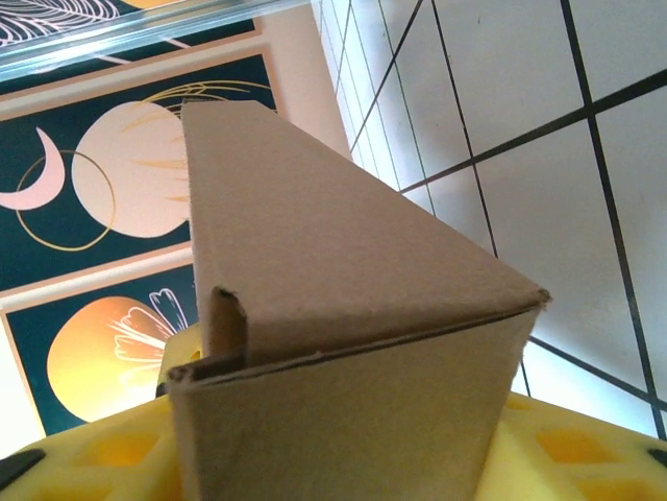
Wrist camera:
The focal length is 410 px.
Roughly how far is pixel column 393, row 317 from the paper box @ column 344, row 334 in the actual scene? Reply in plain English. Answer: Measured point to point, pixel column 393, row 317 and the paper box @ column 344, row 334 are 0.7cm apart.
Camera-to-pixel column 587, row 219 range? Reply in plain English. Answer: Pixel column 587, row 219 appears at a camera distance of 14.8cm.
